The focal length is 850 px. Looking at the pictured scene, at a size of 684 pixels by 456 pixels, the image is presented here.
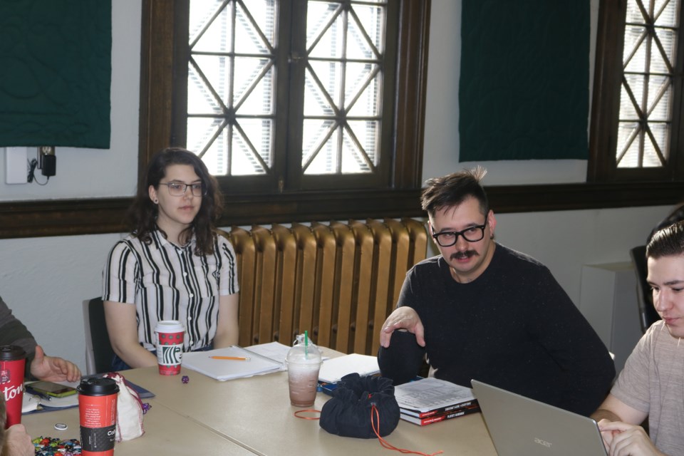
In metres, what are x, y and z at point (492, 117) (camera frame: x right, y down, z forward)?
(0.80, -0.59, 4.51)

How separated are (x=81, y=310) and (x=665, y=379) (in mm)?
2336

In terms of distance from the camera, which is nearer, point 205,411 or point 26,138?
point 205,411

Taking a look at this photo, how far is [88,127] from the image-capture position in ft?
10.9

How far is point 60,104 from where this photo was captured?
3.25m

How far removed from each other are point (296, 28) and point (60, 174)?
129 cm

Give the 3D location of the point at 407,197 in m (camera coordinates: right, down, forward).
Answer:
(0.33, -0.16, 4.29)

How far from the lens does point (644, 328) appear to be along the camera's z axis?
327cm

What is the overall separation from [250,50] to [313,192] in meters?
0.72

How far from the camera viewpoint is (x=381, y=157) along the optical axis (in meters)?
4.29

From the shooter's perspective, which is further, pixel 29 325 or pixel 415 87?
pixel 415 87

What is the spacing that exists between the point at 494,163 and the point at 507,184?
0.53ft

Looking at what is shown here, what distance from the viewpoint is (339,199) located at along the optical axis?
13.4ft

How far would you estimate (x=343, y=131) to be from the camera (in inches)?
164

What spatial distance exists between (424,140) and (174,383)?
241 centimetres

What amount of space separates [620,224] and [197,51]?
2943 millimetres

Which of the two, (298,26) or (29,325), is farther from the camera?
(298,26)

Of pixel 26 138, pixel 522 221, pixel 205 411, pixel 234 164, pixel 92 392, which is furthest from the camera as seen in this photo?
pixel 522 221

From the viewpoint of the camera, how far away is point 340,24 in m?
4.09

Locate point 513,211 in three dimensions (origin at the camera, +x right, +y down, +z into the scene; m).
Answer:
(0.96, -0.09, 4.73)

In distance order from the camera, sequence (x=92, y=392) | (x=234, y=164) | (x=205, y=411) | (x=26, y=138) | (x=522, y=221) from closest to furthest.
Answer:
(x=92, y=392), (x=205, y=411), (x=26, y=138), (x=234, y=164), (x=522, y=221)

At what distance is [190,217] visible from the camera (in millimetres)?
3010

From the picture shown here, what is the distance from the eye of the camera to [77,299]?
11.2 ft
